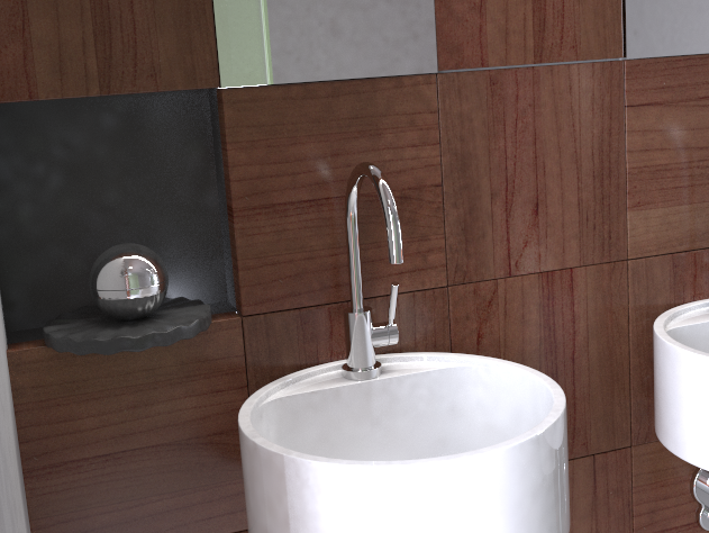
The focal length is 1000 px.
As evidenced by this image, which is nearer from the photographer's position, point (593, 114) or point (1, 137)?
point (1, 137)

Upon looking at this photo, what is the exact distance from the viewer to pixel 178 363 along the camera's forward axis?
1.39m

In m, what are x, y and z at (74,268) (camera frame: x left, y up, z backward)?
(0.40, 0.00, -1.44)

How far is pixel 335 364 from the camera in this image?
1.44 meters

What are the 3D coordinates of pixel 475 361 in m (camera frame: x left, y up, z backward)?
(-0.17, -0.14, -1.43)

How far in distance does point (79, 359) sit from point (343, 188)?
0.43m

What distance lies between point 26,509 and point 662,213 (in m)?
1.05

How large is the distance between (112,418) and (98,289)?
0.19 m

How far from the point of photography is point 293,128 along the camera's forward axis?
1382 mm

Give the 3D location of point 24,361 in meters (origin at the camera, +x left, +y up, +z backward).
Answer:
(0.43, -0.12, -1.32)

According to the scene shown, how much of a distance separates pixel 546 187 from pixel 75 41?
72cm

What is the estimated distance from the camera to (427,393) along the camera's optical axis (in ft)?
4.68

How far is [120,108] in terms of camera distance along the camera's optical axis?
4.65 ft

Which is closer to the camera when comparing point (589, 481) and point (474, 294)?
point (474, 294)

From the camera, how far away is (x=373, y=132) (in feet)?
4.66

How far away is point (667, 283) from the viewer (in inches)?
63.9

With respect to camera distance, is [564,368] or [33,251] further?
[564,368]

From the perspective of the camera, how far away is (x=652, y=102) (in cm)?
156

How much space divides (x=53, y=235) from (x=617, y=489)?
0.99 meters

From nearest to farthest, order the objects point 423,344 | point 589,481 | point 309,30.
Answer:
point 309,30, point 423,344, point 589,481

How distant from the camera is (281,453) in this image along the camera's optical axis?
1131 mm

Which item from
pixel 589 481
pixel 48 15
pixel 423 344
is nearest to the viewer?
pixel 48 15

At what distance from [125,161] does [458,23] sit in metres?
0.52
